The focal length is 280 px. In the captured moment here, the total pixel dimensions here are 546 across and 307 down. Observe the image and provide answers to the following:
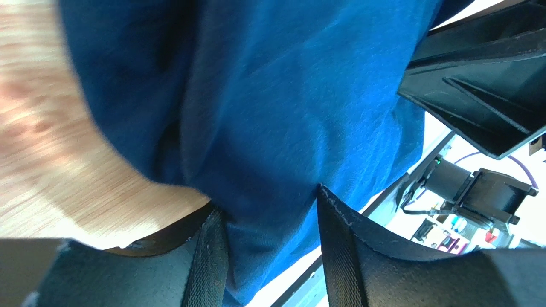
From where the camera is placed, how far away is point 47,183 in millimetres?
85

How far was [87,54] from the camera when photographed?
0.249ft

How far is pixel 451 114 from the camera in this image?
0.554ft

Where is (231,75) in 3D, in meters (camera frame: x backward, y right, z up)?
(-0.097, -0.016, 0.028)

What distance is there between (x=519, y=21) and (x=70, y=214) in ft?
0.759

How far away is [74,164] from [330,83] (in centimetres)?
10.8

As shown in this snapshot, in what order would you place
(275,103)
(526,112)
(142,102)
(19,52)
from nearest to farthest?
(19,52), (142,102), (275,103), (526,112)

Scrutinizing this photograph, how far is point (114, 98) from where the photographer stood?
0.284 feet

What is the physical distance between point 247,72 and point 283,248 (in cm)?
8.8

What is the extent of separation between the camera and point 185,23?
8.8 centimetres

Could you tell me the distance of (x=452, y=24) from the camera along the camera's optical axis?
16.9 centimetres

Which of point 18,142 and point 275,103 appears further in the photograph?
point 275,103

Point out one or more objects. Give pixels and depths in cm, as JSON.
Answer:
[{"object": "cloth", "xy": [275, 128], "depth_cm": 11.9}]

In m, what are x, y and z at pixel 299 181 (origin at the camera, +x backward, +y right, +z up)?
(-0.133, 0.011, -0.012)

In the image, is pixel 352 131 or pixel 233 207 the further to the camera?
pixel 352 131

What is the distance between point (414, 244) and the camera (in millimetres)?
77

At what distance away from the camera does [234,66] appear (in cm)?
9.6

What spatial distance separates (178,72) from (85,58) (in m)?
0.026
